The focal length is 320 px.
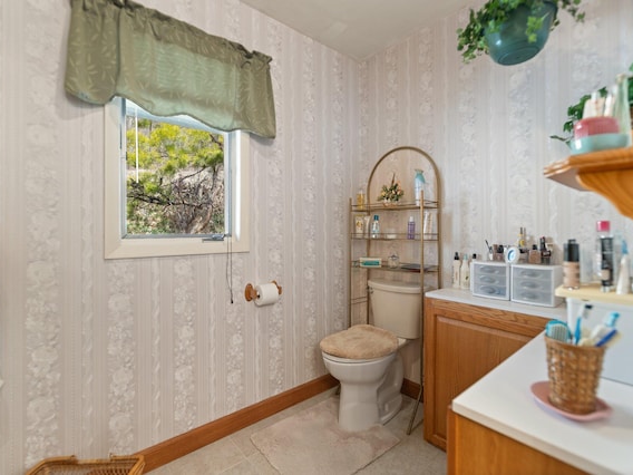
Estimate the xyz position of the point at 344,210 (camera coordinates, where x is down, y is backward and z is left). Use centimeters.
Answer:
(-22, -253, -23)

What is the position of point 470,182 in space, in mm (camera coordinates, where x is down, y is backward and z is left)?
(-348, -1962, -978)

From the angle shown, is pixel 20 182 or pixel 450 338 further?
pixel 450 338

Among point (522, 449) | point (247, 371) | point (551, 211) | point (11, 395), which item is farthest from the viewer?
point (247, 371)

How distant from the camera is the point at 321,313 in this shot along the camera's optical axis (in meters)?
2.37

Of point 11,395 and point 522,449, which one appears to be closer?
point 522,449

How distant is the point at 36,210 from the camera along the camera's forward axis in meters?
1.39

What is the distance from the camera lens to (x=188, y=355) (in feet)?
5.85

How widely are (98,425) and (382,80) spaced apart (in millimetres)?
2782

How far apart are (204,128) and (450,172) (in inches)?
62.2

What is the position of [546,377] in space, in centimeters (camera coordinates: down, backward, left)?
(37, -82, -62)

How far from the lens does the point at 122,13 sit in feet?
5.01

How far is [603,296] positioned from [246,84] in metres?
1.94

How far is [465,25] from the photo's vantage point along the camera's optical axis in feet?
6.46

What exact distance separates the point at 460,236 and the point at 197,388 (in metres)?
1.82

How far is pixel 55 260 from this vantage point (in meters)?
1.43

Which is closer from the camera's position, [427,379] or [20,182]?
[20,182]

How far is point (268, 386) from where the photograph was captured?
6.86ft

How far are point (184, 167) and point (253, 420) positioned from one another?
1599 mm

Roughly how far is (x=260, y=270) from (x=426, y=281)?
44.7 inches

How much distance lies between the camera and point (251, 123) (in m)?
1.94

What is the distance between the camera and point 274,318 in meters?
2.12

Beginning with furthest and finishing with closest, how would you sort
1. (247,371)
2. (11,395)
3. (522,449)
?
(247,371) → (11,395) → (522,449)
